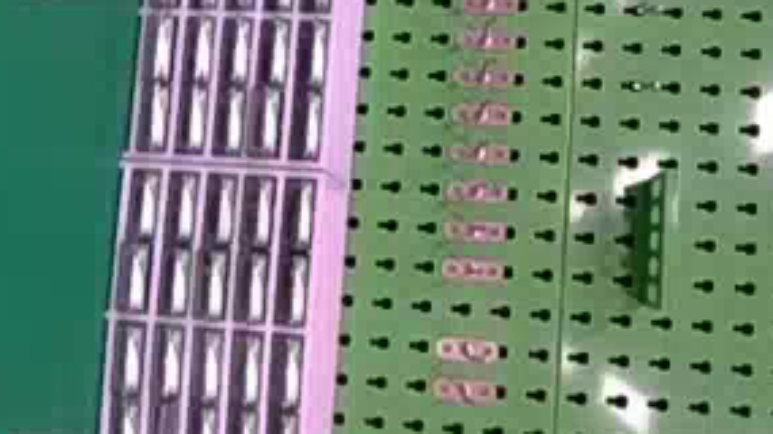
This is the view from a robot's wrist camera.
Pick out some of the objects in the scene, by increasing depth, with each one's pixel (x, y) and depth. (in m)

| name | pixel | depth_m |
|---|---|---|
| green pegboard holder | [646, 207] | 0.716 |
| pink pegboard hook | [457, 391] | 0.728 |
| pink pegboard hook | [454, 351] | 0.732 |
| pink pegboard hook | [481, 269] | 0.738 |
| pink pegboard hook | [457, 231] | 0.744 |
| pink pegboard hook | [481, 191] | 0.747 |
| pink pegboard hook | [465, 153] | 0.752 |
| pink pegboard hook | [484, 112] | 0.754 |
| pink pegboard hook | [489, 77] | 0.758 |
| pink pegboard hook | [486, 39] | 0.762 |

